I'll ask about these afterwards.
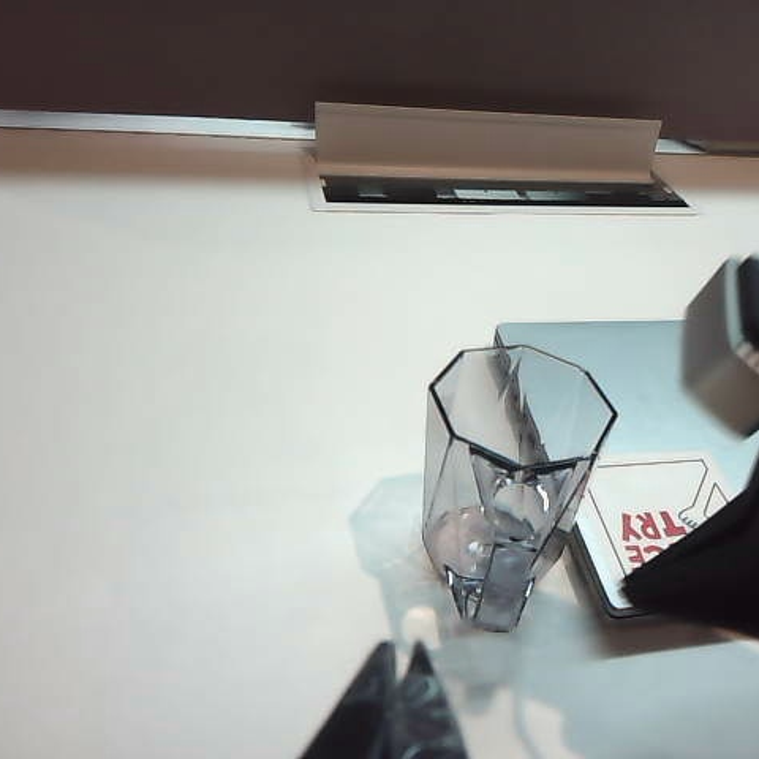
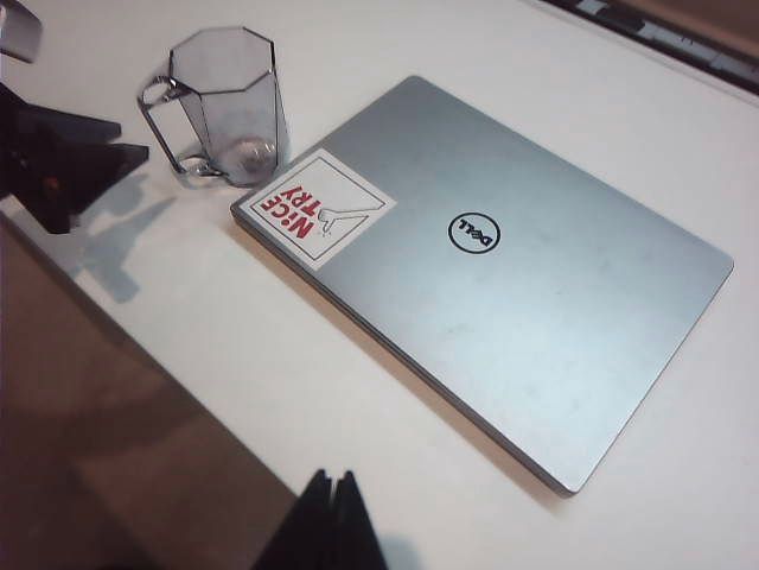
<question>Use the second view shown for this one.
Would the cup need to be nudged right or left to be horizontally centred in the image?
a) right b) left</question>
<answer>a) right</answer>
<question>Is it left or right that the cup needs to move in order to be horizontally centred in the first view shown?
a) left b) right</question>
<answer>a) left</answer>
